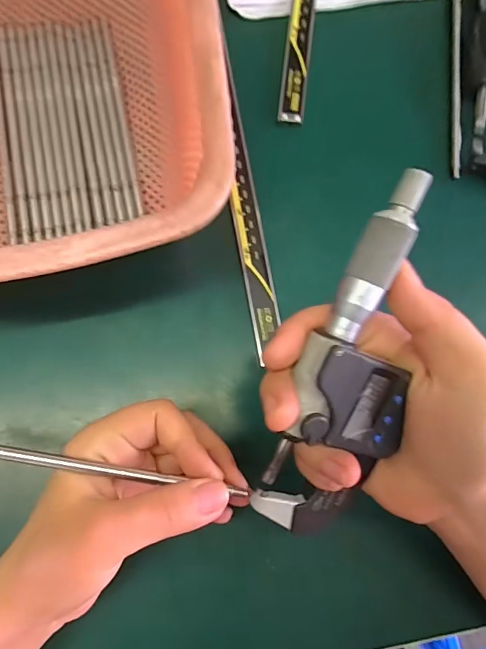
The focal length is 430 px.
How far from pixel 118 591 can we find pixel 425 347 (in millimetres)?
209

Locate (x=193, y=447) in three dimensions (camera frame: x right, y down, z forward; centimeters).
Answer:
(-2.2, 5.6, 18.7)

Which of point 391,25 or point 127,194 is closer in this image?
point 127,194

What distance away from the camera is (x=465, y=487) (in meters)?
0.17

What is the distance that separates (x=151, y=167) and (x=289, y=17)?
5.57 inches

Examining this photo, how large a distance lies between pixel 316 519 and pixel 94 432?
0.366 ft

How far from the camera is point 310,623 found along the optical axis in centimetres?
24.1

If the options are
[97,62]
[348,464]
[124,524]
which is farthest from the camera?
[97,62]

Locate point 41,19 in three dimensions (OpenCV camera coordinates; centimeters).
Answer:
(-13.1, -19.6, 28.9)

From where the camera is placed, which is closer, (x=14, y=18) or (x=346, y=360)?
(x=346, y=360)

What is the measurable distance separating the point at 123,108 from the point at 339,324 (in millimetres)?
203

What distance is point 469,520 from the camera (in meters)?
0.18

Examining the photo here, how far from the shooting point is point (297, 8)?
311 millimetres

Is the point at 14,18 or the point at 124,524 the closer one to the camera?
the point at 124,524

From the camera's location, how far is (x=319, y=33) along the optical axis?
314 millimetres

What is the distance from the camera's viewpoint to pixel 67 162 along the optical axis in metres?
0.27

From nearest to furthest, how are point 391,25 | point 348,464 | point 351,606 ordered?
point 348,464 < point 351,606 < point 391,25

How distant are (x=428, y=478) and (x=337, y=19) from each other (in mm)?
304

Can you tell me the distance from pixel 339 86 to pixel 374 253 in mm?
180

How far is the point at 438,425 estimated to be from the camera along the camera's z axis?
17.3cm

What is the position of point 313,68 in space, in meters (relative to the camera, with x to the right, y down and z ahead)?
(0.045, -0.167, 0.306)

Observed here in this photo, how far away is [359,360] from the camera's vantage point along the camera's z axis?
6.79 inches

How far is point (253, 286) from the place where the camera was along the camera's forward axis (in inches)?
10.41
